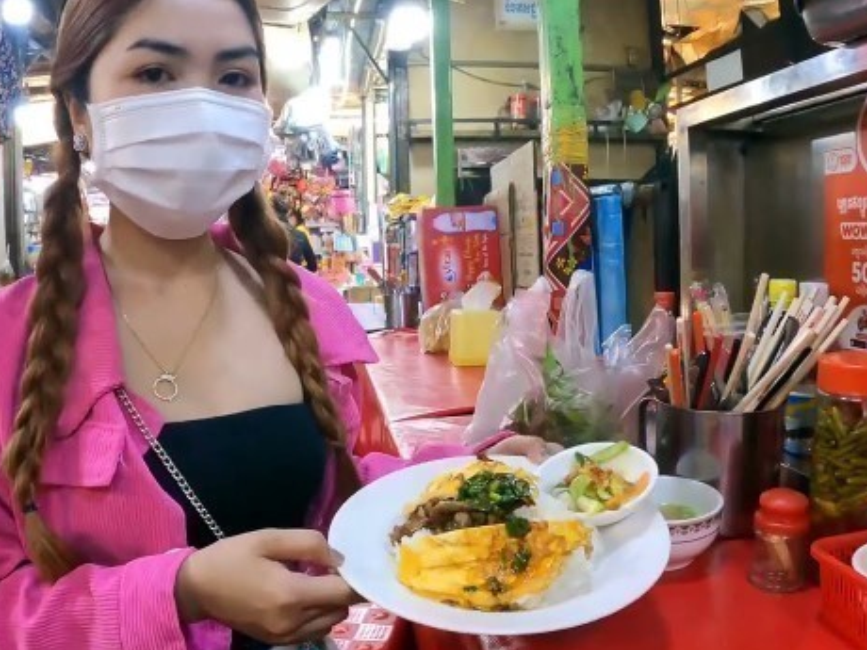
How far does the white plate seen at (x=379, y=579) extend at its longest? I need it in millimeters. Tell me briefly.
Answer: 230 mm end to end.
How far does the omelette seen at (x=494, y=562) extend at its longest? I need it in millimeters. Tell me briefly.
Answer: 133 mm end to end.
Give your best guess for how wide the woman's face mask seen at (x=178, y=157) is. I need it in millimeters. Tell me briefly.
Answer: Looks like 154 mm.
